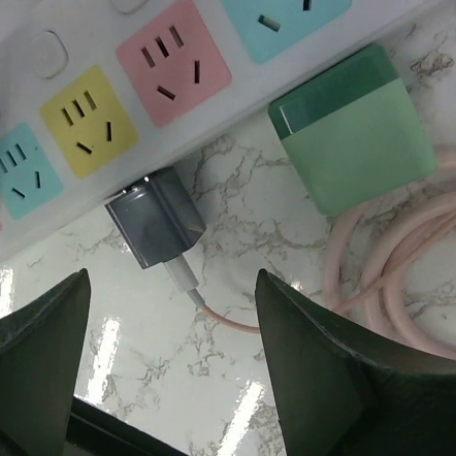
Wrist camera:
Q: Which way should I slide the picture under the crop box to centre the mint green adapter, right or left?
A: Left.
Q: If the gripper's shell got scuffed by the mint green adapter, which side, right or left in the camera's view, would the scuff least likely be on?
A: Left.
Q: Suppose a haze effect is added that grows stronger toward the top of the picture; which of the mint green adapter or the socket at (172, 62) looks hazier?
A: The socket.
